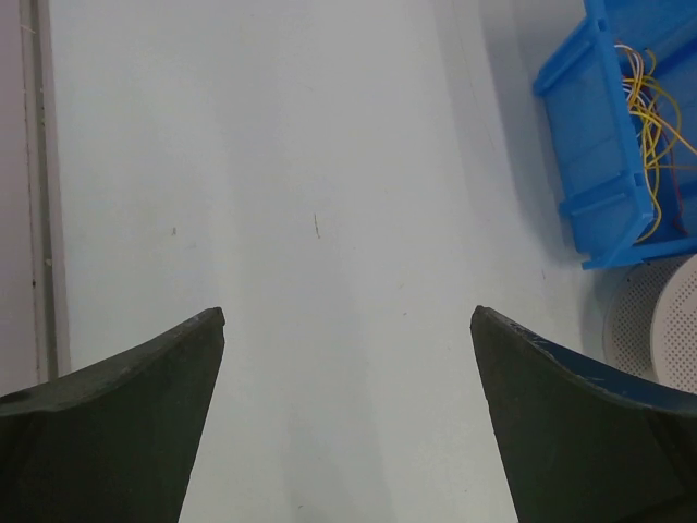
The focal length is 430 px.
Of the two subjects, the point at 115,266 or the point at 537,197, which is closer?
the point at 115,266

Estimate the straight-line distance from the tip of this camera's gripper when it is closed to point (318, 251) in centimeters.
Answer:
27.7

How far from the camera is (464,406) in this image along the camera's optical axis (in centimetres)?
41.9

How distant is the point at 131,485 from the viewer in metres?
0.09

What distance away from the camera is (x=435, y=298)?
1.405 ft

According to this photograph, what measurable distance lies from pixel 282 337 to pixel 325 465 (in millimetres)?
128

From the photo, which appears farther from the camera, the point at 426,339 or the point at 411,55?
the point at 411,55

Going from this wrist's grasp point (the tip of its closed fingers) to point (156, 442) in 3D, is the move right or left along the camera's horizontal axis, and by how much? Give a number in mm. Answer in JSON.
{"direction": "left", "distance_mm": 43}

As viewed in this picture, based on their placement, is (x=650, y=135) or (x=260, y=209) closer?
(x=260, y=209)

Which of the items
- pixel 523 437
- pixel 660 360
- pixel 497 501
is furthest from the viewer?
pixel 497 501

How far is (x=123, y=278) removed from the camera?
403 millimetres

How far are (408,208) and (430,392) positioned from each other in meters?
0.18

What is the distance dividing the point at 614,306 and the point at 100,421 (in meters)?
0.49

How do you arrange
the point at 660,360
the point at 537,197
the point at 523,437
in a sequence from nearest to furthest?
the point at 523,437, the point at 660,360, the point at 537,197

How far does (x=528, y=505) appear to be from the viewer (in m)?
0.10

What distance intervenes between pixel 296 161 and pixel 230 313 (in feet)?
0.54

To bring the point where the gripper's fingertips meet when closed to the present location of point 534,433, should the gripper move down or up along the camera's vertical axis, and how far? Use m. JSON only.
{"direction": "down", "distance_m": 0.022}

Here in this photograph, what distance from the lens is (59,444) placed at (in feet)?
0.22

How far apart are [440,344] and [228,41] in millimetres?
379

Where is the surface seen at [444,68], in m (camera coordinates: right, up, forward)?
(0.100, 0.212, 0.456)

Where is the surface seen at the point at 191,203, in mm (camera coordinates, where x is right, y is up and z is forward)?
(-158, 60, 417)

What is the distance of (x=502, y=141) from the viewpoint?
453 mm

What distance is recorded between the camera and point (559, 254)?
445 millimetres

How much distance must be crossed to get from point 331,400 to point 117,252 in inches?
9.85

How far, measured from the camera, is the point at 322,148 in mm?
434

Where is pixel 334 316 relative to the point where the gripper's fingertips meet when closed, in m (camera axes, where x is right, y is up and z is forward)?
(-0.015, -0.033, 0.268)

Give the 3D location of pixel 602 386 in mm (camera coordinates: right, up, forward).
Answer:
(47, -23, 79)
